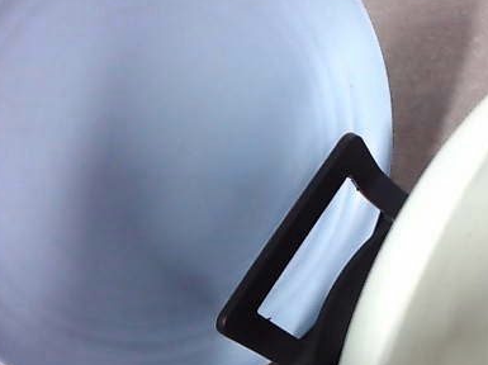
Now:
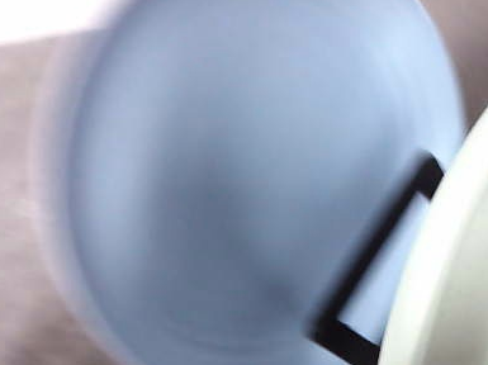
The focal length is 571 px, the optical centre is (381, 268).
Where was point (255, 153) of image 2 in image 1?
[162, 129]
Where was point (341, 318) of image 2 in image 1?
[261, 311]
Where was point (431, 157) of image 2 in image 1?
[361, 142]
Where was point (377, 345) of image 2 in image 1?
[300, 340]
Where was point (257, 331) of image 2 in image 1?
[166, 325]
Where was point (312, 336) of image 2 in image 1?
[227, 331]
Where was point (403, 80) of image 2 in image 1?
[331, 57]
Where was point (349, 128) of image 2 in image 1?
[271, 106]
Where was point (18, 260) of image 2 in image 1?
out of view
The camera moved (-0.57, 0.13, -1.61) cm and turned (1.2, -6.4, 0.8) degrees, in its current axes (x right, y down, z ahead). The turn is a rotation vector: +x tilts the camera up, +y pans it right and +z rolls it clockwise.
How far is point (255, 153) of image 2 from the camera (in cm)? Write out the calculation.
Match in image 1: (162, 129)
Lens distortion: small
Without the rotation = (162, 129) rotated by (-1.2, 6.4, -0.8) degrees = (232, 149)
Parallax in x = 232 - 255 = -23 px
Pixels from centre = 232 - 381 = -149 px
Depth = (focal length * move right - pixels from centre * move ahead) / parallax = (571 * (-0.57) - (-149) * (-1.61)) / (-23) = (-325.47 - 239.89) / (-23) = -565.36 / (-23) = 24.6 cm
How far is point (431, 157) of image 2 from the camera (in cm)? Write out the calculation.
Match in image 1: (361, 142)
Lens distortion: small
Without the rotation = (361, 142) rotated by (-1.2, 6.4, -0.8) degrees = (423, 154)
Parallax in x = 423 - 431 = -8 px, too small to triangulate
Depth ≈ 27.6 cm
